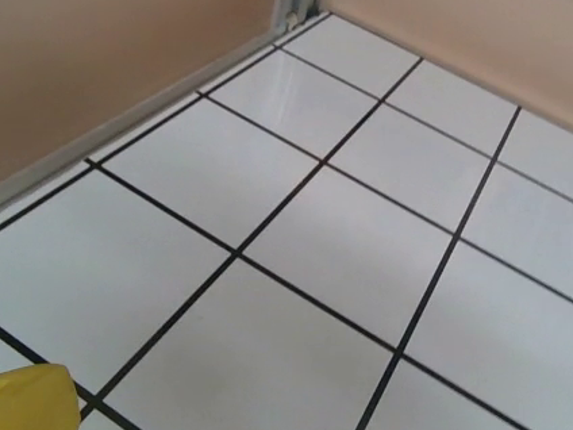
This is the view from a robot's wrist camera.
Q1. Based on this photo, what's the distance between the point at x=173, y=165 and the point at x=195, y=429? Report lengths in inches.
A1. 6.3 inches

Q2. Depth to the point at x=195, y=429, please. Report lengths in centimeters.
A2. 22.6 centimeters

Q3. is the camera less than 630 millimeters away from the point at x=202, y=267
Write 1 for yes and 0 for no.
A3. 1

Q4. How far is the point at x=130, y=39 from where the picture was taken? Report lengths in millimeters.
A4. 373 millimeters

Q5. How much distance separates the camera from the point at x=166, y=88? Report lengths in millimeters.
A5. 412 millimeters

